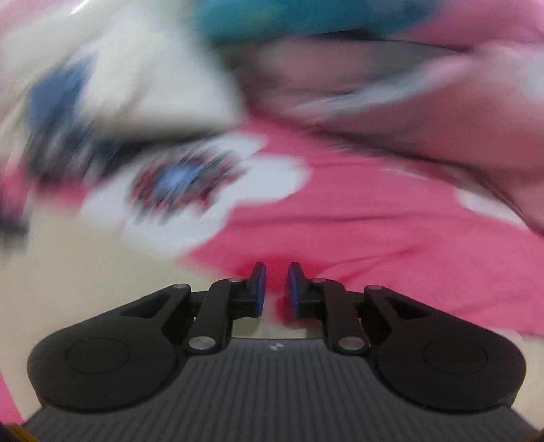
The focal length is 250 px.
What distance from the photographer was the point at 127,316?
0.07m

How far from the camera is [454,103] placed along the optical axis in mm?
199

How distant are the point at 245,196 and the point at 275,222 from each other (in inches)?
1.90

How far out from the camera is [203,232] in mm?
212

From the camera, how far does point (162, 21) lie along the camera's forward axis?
291 mm

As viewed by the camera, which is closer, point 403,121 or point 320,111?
point 403,121

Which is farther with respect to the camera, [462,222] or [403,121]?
[403,121]

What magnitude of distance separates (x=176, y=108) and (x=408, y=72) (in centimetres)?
28.3

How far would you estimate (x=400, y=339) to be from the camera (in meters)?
0.05

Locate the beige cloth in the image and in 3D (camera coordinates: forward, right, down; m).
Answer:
[68,272], at (0.169, -0.190, 0.055)

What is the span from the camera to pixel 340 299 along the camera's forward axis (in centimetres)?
8.3

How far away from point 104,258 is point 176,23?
0.38 meters

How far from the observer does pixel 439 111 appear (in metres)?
0.22

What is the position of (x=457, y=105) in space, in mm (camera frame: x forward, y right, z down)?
(200, 190, -112)

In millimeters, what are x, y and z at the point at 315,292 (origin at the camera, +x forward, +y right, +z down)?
(97, 16, 32)

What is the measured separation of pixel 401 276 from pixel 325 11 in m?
0.30

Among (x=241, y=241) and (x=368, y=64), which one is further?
(x=368, y=64)

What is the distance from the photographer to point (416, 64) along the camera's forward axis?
0.23m
